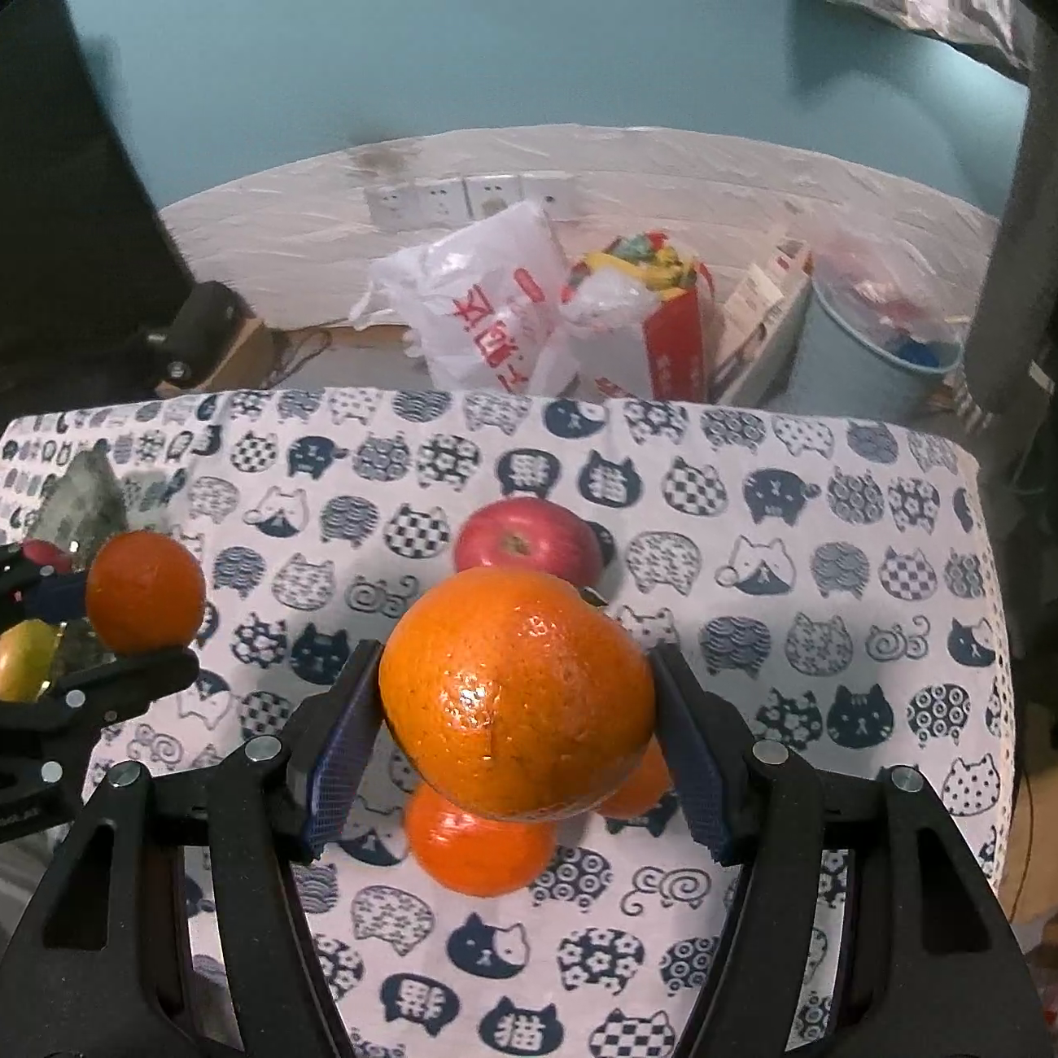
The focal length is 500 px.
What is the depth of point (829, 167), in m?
0.45
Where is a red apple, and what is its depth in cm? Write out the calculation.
Location: (521, 531)
Edge pixels: (462, 529), (599, 548)
Span in pixels = sqrt((599 - 462)**2 + (548 - 529)**2) = 138 px
True span ~ 6.6 cm
Distance from the camera = focal length * true span / span in pixels = 500 * 6.6 / 138 = 23.9 cm
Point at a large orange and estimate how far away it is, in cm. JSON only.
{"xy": [517, 696], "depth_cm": 8.4}
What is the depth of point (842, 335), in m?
0.48
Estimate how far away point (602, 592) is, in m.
0.27
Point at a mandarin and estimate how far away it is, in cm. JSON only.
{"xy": [146, 589], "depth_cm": 12.8}
